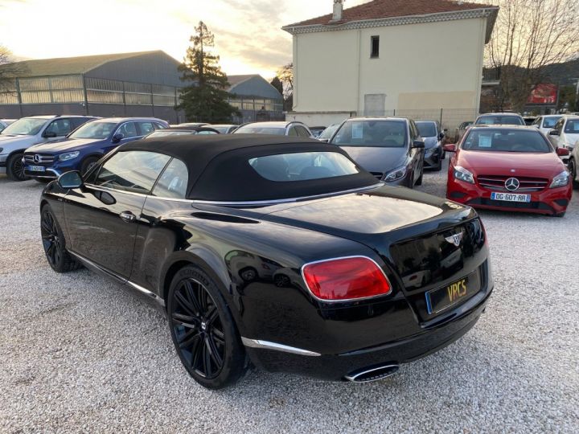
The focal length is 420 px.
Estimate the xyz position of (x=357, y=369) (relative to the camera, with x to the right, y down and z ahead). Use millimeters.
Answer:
(332, 745, 2043)

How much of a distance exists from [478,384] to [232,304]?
1.62m

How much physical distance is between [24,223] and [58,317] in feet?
14.0

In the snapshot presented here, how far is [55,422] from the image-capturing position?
230 cm

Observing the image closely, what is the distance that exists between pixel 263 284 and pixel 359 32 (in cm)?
3136

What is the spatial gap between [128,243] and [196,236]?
36.4 inches

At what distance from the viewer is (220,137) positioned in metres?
3.47

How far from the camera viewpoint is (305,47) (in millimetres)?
31406

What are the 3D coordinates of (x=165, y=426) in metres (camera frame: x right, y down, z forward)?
(-0.67, 1.14, 2.27)

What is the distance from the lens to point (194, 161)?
293 cm

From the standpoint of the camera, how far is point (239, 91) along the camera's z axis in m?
54.1

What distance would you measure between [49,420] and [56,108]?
1674 inches

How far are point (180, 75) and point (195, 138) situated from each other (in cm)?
4821

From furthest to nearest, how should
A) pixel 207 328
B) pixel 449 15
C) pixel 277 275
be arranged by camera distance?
1. pixel 449 15
2. pixel 207 328
3. pixel 277 275

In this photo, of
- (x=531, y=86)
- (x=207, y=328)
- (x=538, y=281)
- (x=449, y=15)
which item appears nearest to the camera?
(x=207, y=328)

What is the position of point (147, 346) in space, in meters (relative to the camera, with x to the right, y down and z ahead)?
(-1.04, 0.95, 3.07)

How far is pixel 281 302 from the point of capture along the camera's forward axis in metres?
2.07

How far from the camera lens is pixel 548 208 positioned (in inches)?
257

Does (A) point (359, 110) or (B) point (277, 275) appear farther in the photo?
(A) point (359, 110)

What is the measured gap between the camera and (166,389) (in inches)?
102

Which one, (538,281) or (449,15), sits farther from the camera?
(449,15)

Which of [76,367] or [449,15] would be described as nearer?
[76,367]

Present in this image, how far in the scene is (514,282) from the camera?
13.7ft
